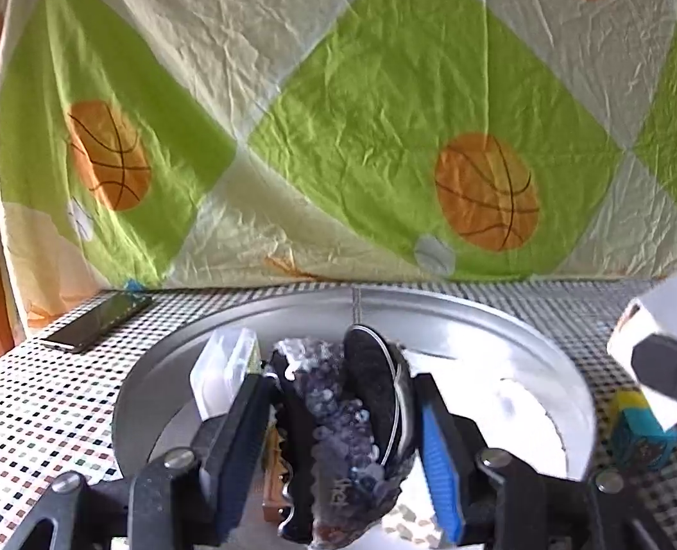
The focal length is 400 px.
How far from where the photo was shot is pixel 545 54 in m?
0.414

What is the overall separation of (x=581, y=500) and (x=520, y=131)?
0.489m

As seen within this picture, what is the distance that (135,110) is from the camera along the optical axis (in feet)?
1.450

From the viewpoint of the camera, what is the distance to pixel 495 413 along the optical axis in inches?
9.67

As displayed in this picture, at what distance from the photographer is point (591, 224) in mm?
489

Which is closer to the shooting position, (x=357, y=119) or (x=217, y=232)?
(x=357, y=119)

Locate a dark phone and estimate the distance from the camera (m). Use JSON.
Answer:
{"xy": [95, 323], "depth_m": 0.411}

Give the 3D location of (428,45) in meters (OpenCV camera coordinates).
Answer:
(0.111, -0.283, 0.417)

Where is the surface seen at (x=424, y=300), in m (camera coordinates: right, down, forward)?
(0.070, 0.021, 0.314)

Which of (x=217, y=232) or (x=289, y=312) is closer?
(x=289, y=312)

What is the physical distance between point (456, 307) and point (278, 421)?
0.702 feet

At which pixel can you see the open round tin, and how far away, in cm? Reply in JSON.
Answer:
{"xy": [574, 398], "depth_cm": 17.7}

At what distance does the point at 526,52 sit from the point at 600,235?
0.287 metres

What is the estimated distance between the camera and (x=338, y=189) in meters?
0.488

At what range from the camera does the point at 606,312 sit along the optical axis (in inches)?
16.56

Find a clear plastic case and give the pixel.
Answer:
[224, 371]

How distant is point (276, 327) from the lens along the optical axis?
32.8cm

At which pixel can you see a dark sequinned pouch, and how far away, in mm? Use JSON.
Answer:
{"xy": [342, 443], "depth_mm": 103}

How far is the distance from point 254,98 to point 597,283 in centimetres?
55.5

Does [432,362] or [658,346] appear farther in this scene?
[432,362]

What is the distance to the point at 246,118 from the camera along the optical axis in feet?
1.495
